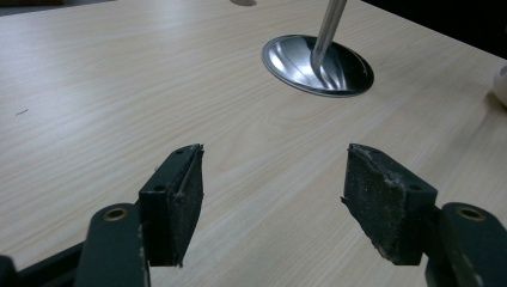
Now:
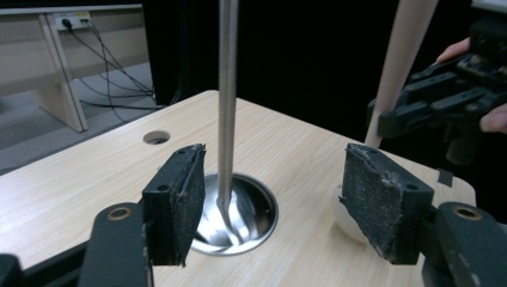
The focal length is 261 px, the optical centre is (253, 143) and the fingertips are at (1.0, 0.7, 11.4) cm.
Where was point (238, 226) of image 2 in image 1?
[329, 77]
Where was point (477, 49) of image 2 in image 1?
out of view
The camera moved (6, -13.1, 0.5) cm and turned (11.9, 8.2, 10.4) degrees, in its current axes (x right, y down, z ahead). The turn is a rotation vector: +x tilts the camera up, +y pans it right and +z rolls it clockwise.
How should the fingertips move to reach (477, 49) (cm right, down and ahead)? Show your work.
Match in image 1: out of view, so can't triangulate
Estimated depth ≈ 22.4 cm
Right of the camera ≈ 19.5 cm
Down from the camera ≈ -8.2 cm
Offset = (right, down, depth) - fingertips = (19.5, -8.2, 22.4) - (1.0, 0.7, 11.4) = (18.5, -8.9, 11.0) cm
Between the fingers? no
